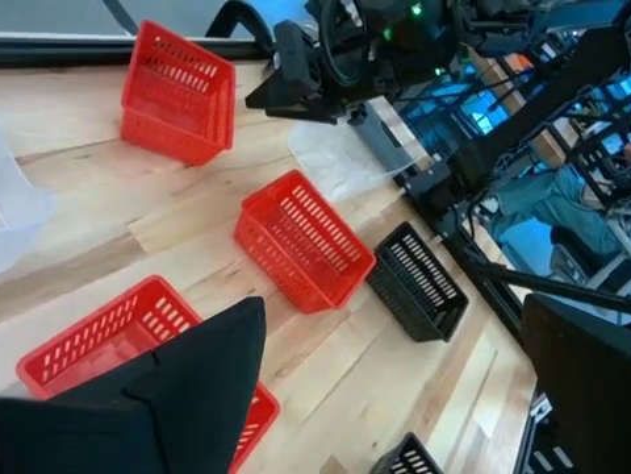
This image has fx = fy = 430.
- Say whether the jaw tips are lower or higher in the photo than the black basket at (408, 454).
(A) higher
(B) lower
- A
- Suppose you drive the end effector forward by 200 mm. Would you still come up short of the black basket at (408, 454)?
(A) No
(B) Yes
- B
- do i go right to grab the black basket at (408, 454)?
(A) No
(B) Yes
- B
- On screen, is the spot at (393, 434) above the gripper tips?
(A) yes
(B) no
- B
